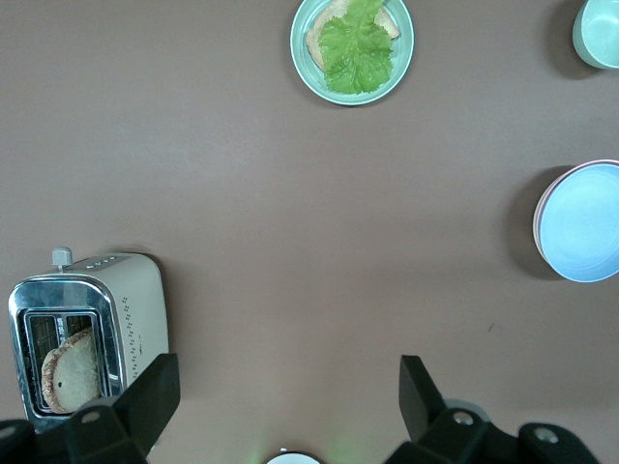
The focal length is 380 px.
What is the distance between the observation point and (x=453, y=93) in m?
0.631

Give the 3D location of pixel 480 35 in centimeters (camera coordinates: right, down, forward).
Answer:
(27.8, -33.4, 61.7)

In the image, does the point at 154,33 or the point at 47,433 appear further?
the point at 154,33

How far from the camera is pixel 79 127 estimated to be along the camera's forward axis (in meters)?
0.644

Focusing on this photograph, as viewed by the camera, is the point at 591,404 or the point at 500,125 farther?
the point at 591,404

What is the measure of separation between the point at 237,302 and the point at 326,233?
0.207 meters

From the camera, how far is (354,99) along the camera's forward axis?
624 mm

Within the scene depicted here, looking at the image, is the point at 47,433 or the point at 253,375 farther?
the point at 253,375

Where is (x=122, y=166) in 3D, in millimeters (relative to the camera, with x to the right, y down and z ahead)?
(-334, -122, 655)

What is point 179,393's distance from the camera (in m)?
0.156

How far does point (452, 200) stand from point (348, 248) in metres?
0.201

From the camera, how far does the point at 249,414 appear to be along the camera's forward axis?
724 mm

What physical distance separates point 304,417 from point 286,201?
0.417 m

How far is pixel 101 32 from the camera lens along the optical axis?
62.1cm

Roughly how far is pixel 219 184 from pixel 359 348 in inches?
15.54

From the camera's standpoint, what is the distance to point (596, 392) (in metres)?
0.711

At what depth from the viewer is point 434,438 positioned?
0.312 ft

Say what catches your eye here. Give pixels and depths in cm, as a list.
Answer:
- blue plate [581,222]: 65.4 cm
